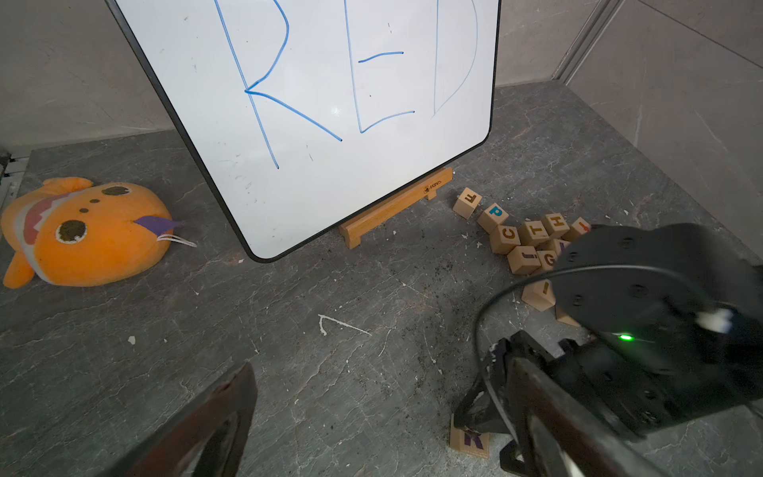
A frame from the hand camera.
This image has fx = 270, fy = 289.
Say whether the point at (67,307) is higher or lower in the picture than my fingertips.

In the picture, the point at (67,307) appears higher than the fingertips.

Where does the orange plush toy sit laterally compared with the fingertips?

It's 28.5 cm to the left.

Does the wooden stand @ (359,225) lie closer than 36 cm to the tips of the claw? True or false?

True.

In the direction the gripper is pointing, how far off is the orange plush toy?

About 16.5 cm.

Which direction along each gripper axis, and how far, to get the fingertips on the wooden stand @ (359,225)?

Shift 2.7 cm to the left, 6.1 cm down and 23.9 cm forward.

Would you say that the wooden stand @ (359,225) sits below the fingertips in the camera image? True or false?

False.

